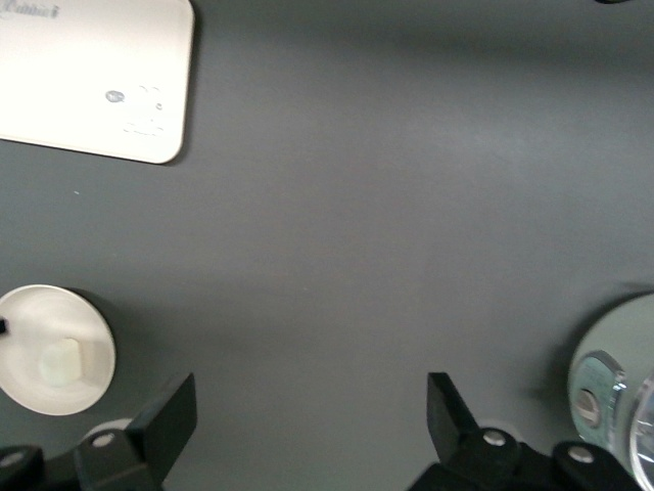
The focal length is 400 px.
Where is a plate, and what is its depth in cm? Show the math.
Location: (31, 318)
Edge pixels: (58, 287), (58, 415)
Span in the image = 415 - 287 = 128 px
True span: about 20.0 cm
Depth = focal length * true span / span in the image = 400 * 20.0 / 128 = 62.5 cm
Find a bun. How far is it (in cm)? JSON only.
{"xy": [57, 362], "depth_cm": 59.7}
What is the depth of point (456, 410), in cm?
11.9
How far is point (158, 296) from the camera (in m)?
0.573
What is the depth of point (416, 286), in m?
0.535
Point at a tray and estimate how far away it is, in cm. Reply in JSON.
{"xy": [93, 72], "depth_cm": 53.1}
